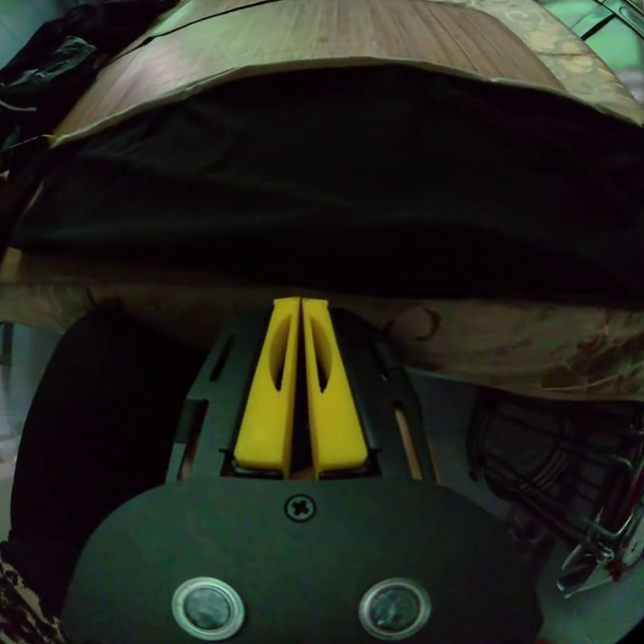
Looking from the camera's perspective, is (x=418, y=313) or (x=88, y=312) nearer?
(x=418, y=313)

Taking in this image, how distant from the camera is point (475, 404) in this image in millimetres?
629

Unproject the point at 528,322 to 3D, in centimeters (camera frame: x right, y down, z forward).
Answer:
(16.6, 0.1, 16.8)

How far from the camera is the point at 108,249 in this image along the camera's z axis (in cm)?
19.3

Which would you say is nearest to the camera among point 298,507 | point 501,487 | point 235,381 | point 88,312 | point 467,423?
point 298,507

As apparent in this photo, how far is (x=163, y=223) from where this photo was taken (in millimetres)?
183

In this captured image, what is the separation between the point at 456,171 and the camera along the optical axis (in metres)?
0.162

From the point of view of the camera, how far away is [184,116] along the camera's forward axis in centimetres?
20.7

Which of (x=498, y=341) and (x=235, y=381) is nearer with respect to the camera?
(x=235, y=381)

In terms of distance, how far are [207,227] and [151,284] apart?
7.9cm

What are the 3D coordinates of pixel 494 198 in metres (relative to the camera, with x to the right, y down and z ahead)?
(0.132, -0.092, 0.156)

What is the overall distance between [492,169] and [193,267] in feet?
0.839

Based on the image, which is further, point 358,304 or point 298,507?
point 358,304

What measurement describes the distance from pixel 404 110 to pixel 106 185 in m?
0.327

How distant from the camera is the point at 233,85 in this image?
204 mm

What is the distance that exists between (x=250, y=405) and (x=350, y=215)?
13.9cm

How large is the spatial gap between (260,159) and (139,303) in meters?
0.178

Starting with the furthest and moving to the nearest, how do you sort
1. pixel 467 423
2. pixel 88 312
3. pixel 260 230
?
pixel 467 423, pixel 88 312, pixel 260 230

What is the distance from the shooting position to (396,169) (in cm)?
16.8

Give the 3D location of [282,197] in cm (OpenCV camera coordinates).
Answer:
(-2.8, -9.1, 17.2)

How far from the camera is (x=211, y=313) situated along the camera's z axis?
206 millimetres

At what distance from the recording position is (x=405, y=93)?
17.8 cm

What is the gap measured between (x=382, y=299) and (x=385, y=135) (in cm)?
13.8
